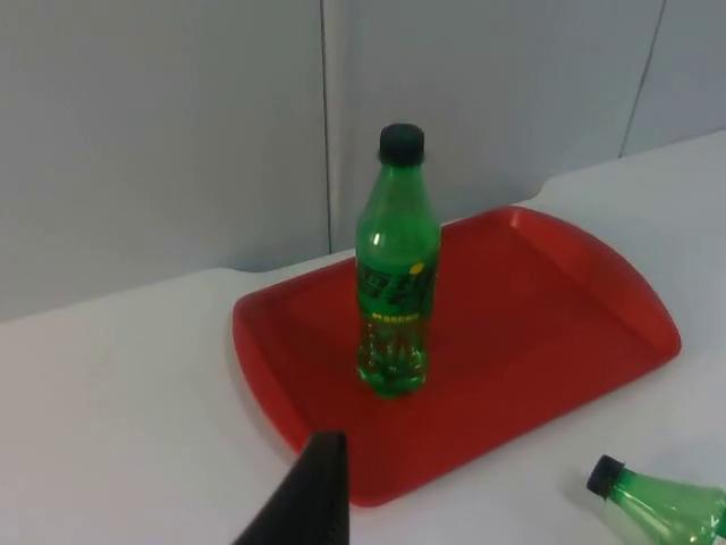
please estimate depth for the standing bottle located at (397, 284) Maybe 49.7 cm.
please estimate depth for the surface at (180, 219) Maybe 67.3 cm.
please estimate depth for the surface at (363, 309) Maybe 53.2 cm.
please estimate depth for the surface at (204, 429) Maybe 57.0 cm.
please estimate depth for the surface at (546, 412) Maybe 58.1 cm.
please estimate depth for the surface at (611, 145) Maybe 87.6 cm.
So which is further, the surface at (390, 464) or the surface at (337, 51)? The surface at (337, 51) is the more distant one.
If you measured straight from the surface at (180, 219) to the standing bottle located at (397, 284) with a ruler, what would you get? Straight line: 27.5 cm.
